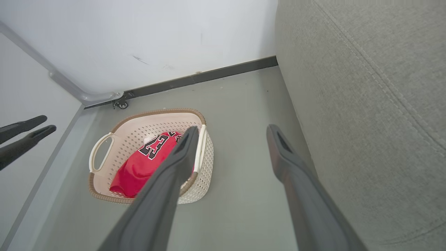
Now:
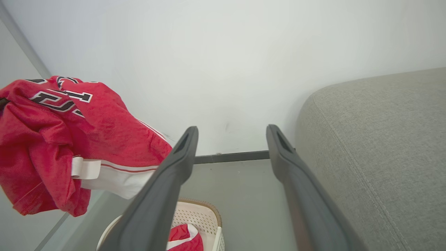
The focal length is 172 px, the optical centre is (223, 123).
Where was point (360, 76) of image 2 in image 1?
out of view
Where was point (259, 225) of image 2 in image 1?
[243, 128]
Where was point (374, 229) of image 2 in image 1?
[348, 73]
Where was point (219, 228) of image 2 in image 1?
[203, 125]
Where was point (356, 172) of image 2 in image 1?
[335, 27]
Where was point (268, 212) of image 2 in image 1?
[251, 117]
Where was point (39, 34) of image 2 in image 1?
out of view
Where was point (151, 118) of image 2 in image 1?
[115, 37]
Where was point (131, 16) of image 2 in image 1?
out of view
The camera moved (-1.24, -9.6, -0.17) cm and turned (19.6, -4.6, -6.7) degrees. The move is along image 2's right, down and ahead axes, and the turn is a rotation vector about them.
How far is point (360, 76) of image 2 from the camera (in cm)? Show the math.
Same point in image 1: out of view, so can't triangulate
Depth ≈ 46.6 cm
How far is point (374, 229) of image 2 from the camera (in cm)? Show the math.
Same point in image 1: (348, 73)
Lens distortion: too large to triangulate
Depth ≈ 19.1 cm
